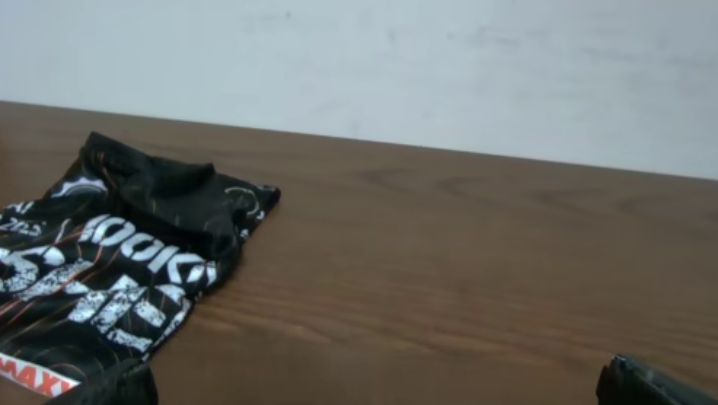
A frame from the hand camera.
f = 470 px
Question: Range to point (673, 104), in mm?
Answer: 546 mm

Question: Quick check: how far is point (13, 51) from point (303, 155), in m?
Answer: 0.41 m

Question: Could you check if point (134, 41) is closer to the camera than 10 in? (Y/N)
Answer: N

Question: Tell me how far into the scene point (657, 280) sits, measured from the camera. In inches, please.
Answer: 16 in

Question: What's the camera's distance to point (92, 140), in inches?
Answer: 17 in

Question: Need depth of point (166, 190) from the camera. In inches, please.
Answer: 15 in

